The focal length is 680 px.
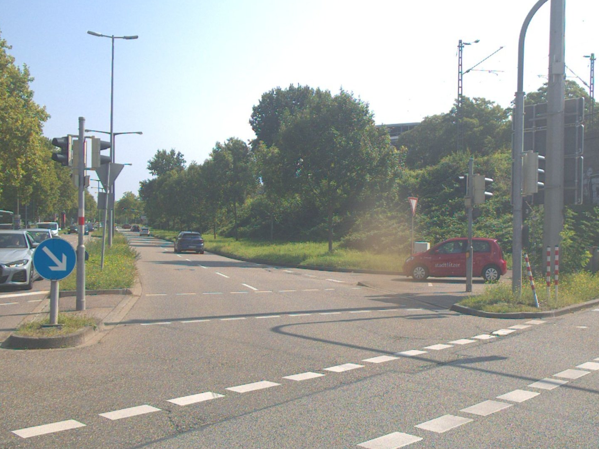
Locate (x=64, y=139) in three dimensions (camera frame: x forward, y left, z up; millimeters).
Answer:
(13014, 4487, 1548)

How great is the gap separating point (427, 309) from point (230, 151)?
169ft

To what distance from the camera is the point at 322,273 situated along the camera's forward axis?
26226 mm

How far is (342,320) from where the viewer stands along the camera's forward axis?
39.5 feet

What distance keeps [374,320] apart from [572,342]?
3.56 metres

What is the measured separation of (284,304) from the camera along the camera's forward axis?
48.1ft

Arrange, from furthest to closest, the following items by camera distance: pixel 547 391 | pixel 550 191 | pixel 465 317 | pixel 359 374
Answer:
pixel 550 191
pixel 465 317
pixel 359 374
pixel 547 391

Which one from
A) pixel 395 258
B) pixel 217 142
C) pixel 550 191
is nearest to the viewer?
pixel 550 191

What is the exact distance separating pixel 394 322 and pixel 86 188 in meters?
6.29

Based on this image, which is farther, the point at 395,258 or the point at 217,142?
the point at 217,142

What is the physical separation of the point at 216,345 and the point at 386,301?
707 centimetres

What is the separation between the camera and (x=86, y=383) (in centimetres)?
685

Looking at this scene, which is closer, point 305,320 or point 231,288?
point 305,320

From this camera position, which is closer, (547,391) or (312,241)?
(547,391)

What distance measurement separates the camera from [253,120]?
6835 centimetres

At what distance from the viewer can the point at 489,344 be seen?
9.73 meters

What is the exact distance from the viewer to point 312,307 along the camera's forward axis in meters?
14.2

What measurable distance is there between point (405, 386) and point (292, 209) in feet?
166

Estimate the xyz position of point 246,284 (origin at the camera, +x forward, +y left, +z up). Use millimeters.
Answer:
(19698, 1529, -1662)

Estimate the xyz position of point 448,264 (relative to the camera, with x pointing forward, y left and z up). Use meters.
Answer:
(23.21, -5.16, -1.32)

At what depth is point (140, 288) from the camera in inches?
706

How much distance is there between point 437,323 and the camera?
11597 mm

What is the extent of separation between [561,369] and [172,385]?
4.38 m
